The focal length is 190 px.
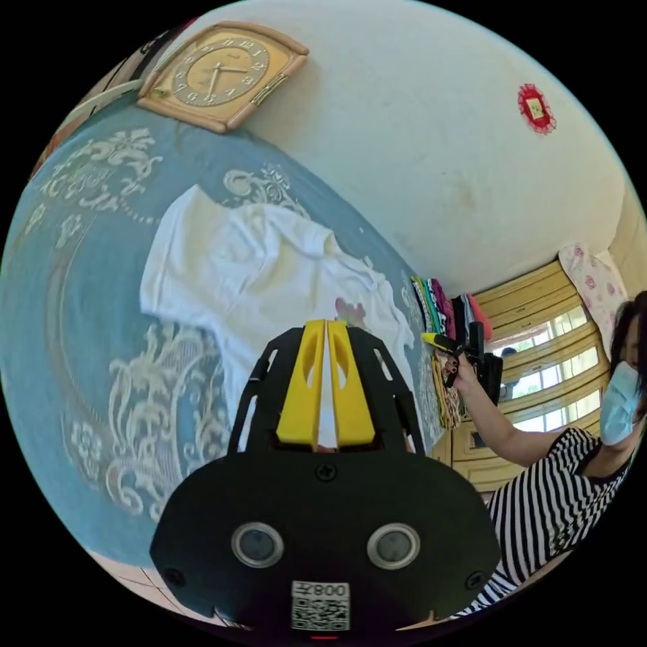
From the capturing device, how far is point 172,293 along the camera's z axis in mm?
188

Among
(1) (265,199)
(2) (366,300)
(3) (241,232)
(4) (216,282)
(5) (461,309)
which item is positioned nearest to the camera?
(4) (216,282)

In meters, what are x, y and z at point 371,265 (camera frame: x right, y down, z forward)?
(0.160, -0.227, 0.641)

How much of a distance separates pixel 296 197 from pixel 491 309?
71.86 inches

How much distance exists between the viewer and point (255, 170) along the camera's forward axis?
13.99 inches

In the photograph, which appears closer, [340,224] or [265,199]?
[265,199]

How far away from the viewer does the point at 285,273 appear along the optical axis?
0.335m

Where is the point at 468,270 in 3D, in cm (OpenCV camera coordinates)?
(109.5, -45.3, 116.8)

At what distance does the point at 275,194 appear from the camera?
0.386 m

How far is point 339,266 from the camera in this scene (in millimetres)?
476

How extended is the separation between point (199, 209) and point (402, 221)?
882mm

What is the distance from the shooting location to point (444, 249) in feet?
3.224

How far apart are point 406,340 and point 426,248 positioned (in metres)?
0.687

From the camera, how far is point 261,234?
31.8 cm

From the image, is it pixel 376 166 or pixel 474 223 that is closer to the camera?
pixel 376 166

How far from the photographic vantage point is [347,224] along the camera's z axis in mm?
613

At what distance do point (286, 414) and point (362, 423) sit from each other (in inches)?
1.15

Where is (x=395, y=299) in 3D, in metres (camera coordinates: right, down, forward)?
(0.284, -0.123, 0.735)

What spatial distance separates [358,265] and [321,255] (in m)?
0.162

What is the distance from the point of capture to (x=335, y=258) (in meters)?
0.474

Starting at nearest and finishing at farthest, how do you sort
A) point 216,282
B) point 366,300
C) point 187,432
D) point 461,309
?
point 187,432, point 216,282, point 366,300, point 461,309

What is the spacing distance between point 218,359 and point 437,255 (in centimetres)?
128.7

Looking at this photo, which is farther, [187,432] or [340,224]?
[340,224]
